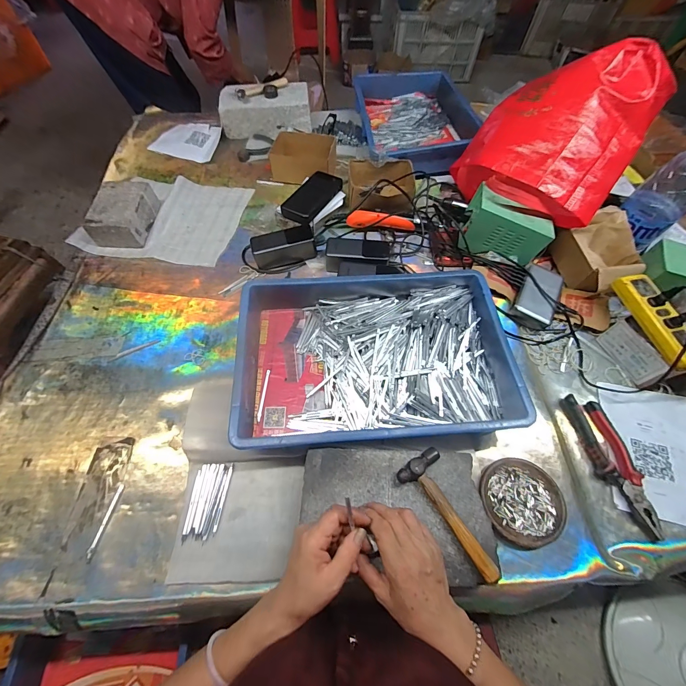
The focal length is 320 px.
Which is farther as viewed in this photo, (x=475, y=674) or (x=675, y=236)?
(x=675, y=236)

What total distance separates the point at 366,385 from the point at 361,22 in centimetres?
255.8

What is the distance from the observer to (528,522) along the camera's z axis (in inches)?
17.65

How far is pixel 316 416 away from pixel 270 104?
2.786ft

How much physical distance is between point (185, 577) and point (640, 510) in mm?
642

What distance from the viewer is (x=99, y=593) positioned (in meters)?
0.405

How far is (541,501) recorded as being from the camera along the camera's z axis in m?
0.460

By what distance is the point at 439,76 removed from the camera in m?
0.954

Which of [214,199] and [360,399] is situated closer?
[360,399]

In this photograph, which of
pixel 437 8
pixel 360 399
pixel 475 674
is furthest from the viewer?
pixel 437 8

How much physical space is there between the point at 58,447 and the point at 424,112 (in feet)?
3.864

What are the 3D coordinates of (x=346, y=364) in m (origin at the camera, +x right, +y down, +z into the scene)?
(0.007, 0.036, 0.546)

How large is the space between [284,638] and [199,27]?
139.4 centimetres

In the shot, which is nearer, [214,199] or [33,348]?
[33,348]

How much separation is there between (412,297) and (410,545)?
40.0cm

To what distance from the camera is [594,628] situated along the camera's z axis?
0.795 metres

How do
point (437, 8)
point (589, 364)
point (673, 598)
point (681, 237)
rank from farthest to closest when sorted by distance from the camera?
point (437, 8), point (673, 598), point (681, 237), point (589, 364)

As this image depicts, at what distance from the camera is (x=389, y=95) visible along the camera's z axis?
3.196 feet

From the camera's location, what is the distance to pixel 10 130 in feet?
5.531

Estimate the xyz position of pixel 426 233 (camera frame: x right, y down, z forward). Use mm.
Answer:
(185, -241, 704)

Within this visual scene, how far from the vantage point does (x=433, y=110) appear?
0.946m

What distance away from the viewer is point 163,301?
2.073 feet

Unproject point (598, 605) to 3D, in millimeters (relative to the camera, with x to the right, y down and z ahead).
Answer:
(668, 685, 835)
